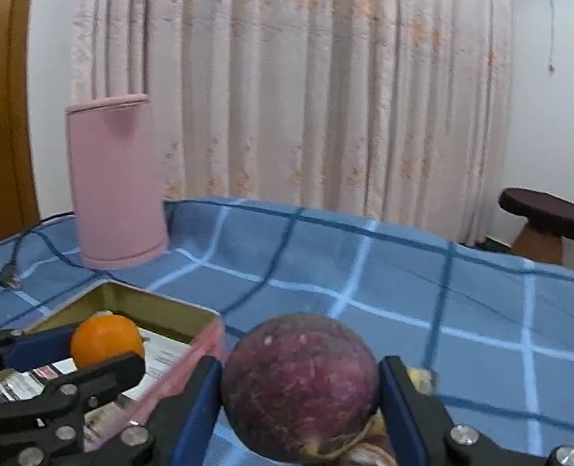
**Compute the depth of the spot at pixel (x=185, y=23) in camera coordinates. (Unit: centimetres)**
100 cm

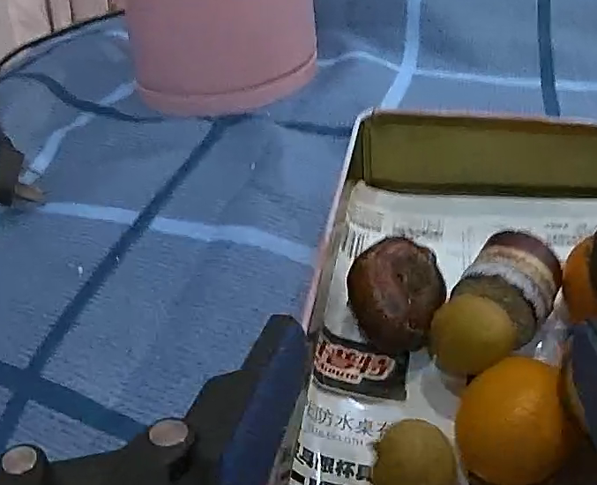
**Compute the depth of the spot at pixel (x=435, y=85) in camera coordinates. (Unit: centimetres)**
35 cm

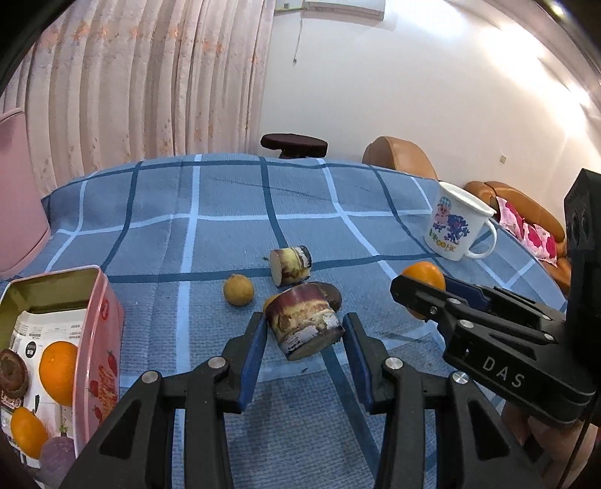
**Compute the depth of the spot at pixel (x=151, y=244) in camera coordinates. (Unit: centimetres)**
22 cm

